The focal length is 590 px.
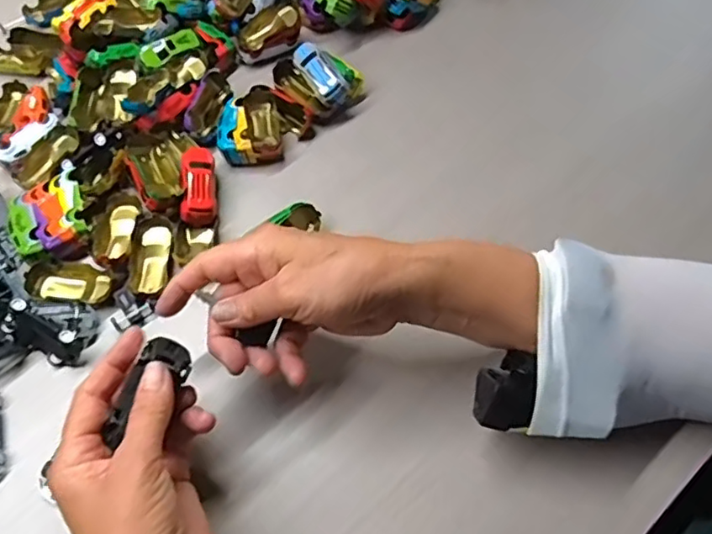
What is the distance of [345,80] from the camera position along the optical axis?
0.51 m

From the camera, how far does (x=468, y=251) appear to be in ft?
1.09

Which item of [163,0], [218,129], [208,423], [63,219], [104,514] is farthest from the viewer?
[163,0]

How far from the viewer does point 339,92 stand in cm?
50.6

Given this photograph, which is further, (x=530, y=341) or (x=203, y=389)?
(x=203, y=389)

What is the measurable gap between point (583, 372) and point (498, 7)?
458 mm

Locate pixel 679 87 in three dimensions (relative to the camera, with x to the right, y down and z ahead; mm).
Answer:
(386, -220, 754)

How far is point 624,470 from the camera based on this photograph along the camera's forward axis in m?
0.39

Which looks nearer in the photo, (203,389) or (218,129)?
(203,389)

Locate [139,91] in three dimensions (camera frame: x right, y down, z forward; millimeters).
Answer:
(-199, -161, 512)

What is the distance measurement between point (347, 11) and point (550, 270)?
0.33 meters

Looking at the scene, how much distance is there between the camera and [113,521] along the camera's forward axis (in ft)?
0.88

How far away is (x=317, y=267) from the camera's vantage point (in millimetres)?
319

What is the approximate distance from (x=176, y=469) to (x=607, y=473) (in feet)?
0.85

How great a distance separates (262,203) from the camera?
0.49 m

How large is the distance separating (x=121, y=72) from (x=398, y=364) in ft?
1.20

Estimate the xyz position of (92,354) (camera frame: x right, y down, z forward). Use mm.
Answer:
(-188, 62, 405)

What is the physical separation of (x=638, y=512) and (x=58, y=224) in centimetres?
43.1

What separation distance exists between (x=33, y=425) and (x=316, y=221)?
246 mm

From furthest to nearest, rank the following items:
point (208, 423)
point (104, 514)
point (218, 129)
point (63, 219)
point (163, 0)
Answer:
point (163, 0) → point (218, 129) → point (63, 219) → point (208, 423) → point (104, 514)

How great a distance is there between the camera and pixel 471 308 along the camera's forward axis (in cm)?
34.1

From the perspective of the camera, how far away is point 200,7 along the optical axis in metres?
0.55

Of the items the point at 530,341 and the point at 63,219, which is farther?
the point at 63,219
